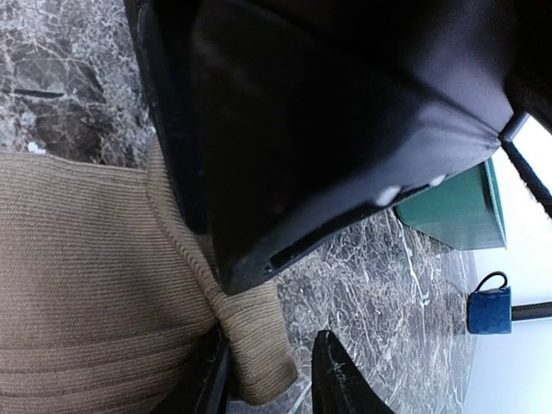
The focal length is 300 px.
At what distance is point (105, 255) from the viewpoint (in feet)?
0.254

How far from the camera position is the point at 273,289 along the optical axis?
0.102 meters

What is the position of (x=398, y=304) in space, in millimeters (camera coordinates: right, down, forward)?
(103, 77, 209)

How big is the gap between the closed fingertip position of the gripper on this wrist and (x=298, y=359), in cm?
4.0

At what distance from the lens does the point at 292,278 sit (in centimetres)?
13.2

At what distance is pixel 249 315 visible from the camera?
90 millimetres

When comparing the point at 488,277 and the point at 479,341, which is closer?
the point at 488,277

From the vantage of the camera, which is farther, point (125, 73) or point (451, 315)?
point (451, 315)

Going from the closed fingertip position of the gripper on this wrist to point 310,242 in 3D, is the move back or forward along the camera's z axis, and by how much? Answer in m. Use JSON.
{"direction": "back", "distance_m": 0.019}

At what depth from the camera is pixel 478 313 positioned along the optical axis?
41.2 cm

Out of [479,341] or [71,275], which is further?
[479,341]

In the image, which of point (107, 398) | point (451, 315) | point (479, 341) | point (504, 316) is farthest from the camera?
point (479, 341)

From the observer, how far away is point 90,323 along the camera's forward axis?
6.9 centimetres

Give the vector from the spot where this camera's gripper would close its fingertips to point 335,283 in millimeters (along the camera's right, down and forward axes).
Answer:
(37, -10, 61)

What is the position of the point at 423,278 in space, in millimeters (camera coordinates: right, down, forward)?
(157, 72, 262)

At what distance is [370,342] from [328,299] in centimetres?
5.9

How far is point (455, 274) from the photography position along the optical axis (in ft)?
1.244

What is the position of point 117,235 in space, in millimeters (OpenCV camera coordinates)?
(-45, 9, 82)

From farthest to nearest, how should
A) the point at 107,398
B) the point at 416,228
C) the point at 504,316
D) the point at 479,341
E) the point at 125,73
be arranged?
1. the point at 479,341
2. the point at 504,316
3. the point at 416,228
4. the point at 125,73
5. the point at 107,398

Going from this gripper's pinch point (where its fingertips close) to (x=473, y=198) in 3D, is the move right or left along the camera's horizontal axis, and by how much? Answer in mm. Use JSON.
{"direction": "right", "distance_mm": 145}

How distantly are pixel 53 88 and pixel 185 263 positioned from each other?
74mm

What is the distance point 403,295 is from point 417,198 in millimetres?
80

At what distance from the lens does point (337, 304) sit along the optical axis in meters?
0.153

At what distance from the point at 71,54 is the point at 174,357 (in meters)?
0.109

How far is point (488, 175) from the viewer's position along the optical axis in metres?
0.162

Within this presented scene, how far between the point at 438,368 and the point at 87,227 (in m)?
0.379
